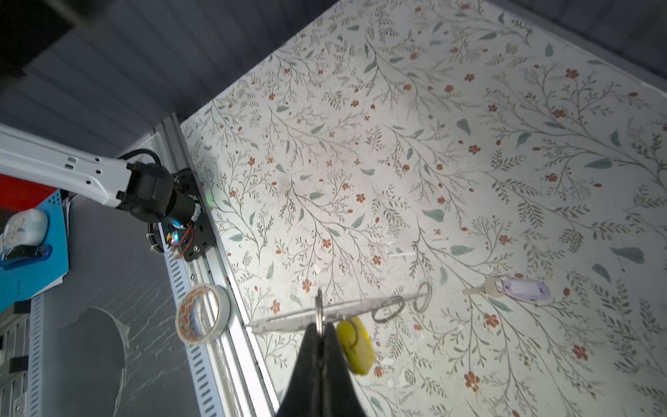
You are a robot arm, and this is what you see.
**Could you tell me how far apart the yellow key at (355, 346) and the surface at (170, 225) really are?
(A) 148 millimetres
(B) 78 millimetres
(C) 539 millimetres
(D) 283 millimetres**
C

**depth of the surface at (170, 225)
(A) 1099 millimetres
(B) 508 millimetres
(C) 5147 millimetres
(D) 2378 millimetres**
B

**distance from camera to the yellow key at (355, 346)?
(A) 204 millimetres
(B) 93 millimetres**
B

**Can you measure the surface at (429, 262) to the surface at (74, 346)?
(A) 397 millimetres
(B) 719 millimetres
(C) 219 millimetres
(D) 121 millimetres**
B

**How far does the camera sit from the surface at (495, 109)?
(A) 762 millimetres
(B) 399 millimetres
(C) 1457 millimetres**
B

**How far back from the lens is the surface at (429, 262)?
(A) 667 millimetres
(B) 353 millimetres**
B

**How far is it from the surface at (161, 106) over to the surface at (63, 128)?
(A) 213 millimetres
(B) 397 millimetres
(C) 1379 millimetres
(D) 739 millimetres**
A

